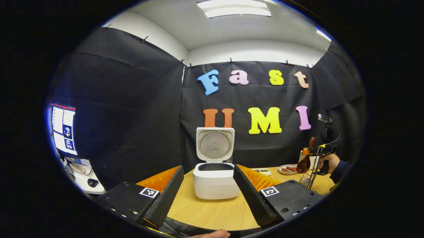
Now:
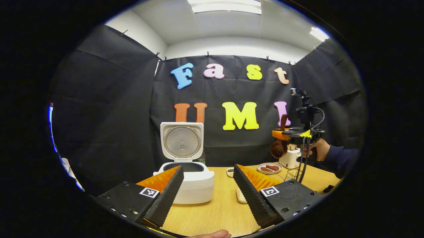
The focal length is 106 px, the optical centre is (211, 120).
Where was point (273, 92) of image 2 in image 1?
[294, 97]
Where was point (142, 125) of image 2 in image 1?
[173, 129]
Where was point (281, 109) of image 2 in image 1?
[302, 113]
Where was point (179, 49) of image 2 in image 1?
[201, 55]
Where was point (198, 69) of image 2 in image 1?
[223, 75]
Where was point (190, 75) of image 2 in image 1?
[217, 82]
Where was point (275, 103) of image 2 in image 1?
[296, 108]
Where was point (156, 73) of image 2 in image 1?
[183, 79]
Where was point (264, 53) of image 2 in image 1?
[283, 57]
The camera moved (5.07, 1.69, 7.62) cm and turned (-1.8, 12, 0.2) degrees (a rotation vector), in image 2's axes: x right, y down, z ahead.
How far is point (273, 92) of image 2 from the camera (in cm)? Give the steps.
Match in image 1: (294, 97)
Lens distortion: too large to triangulate
Depth ≈ 91.8 cm
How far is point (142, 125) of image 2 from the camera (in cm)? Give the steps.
Match in image 1: (173, 129)
Lens distortion: too large to triangulate
Depth ≈ 82.5 cm
